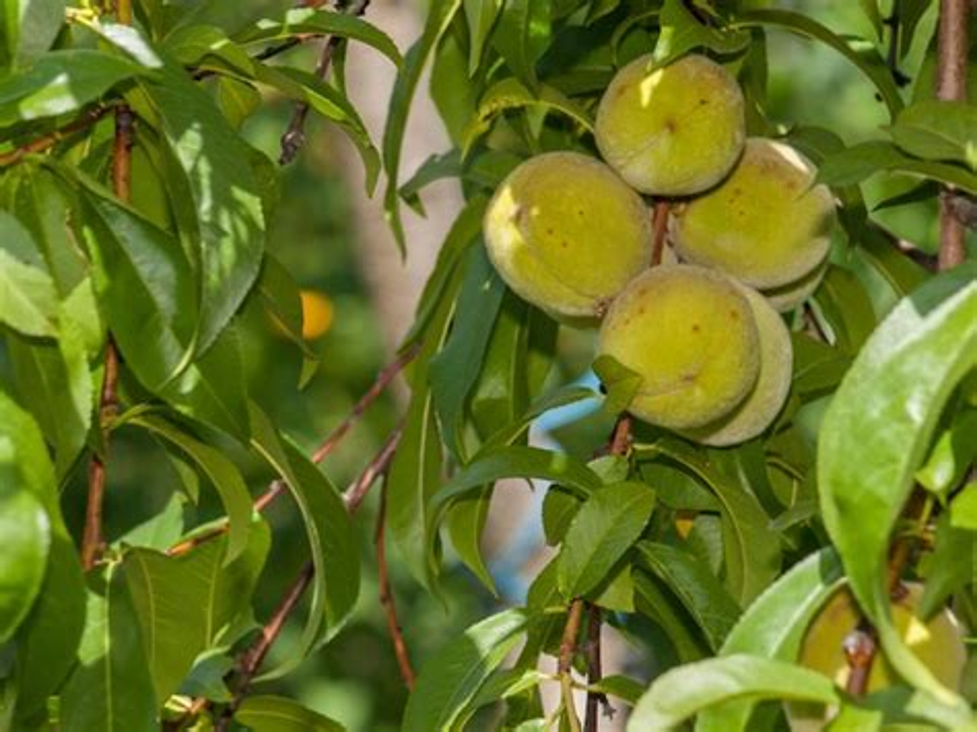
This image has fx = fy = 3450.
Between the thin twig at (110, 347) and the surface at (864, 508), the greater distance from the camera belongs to the thin twig at (110, 347).
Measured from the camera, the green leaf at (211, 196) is 40.9 inches away.
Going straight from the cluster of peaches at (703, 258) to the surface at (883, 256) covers 5.5 inches.
